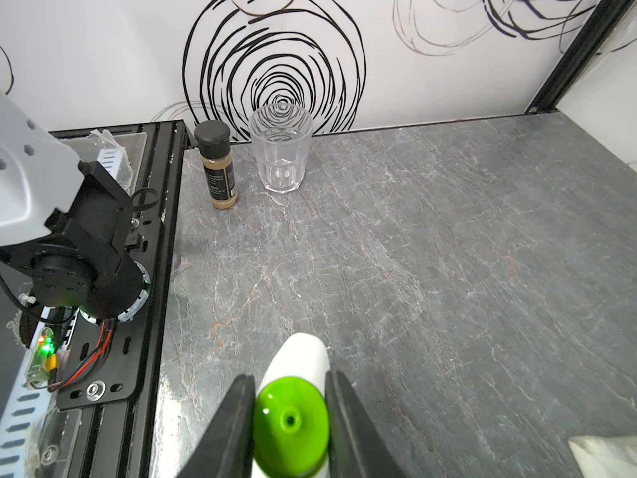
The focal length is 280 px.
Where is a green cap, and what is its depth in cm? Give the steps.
Location: (289, 421)
Edges: (253, 428), (328, 425)
Apparent size = sqrt((328 - 253)^2 + (428 - 425)^2) = 75 px
Real size: about 2.1 cm
Distance from the camera = focal length * real size / apparent size = 280 * 2.1 / 75 = 7.8 cm
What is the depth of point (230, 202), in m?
0.387
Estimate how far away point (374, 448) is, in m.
0.062
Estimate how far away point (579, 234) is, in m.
0.369
